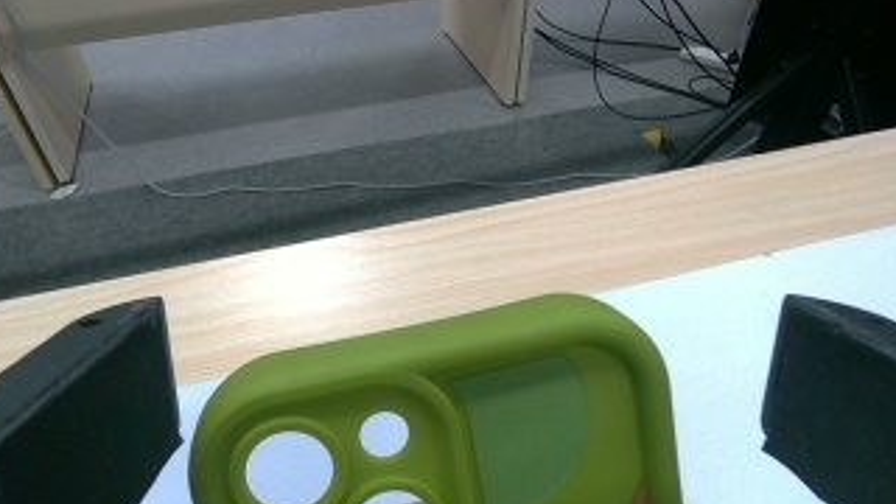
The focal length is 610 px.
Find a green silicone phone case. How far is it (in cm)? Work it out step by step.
Position in the image: (530, 460)
Edges: (191, 452), (673, 452)
Size in the image = 673 - 191 = 482 px
True size ~ 7.5 cm
Depth = focal length * true size / size in the image = 610 * 7.5 / 482 = 9.5 cm
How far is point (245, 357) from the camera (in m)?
0.281
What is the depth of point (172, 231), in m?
1.360
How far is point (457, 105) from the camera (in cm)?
172.0
